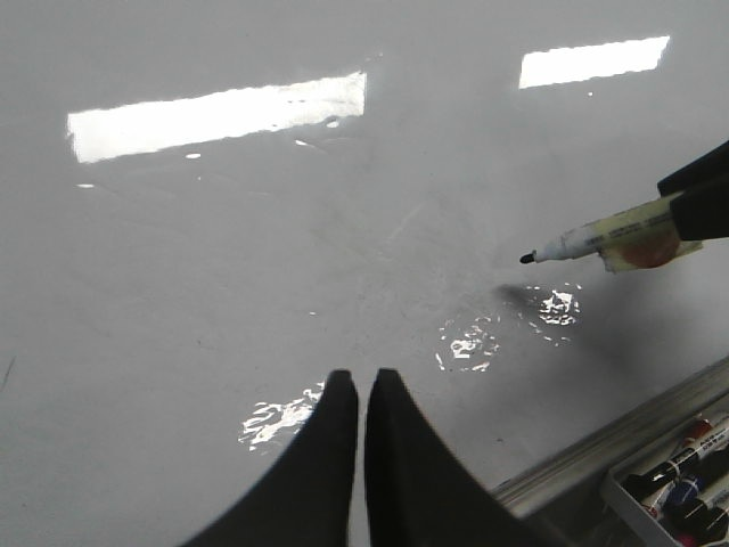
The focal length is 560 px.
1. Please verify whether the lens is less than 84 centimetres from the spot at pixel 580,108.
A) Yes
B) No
A) Yes
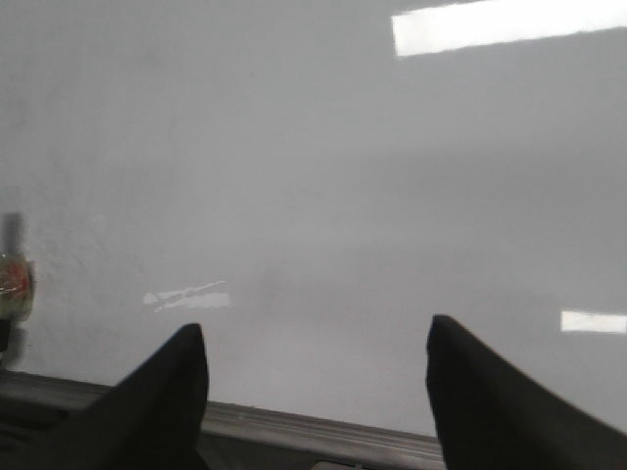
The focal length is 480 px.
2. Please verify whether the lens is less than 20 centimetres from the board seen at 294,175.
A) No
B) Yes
A) No
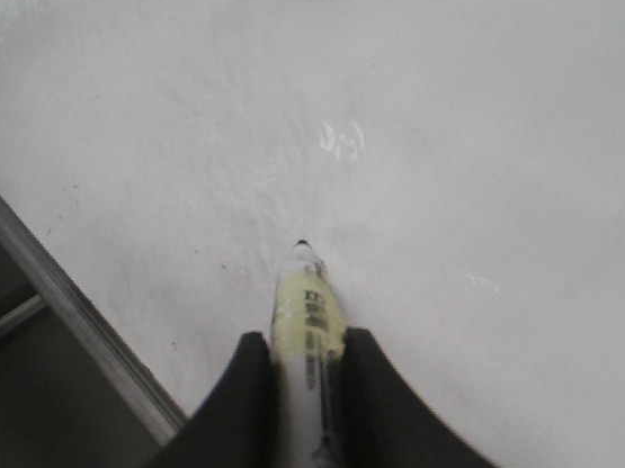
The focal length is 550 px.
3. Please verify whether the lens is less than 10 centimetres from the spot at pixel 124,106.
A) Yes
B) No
B) No
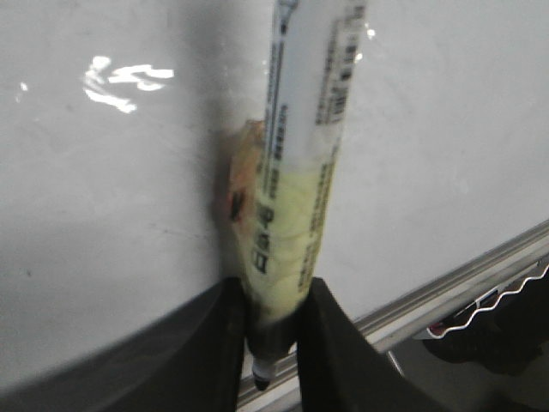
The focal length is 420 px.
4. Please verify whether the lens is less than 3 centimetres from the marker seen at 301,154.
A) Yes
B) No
B) No
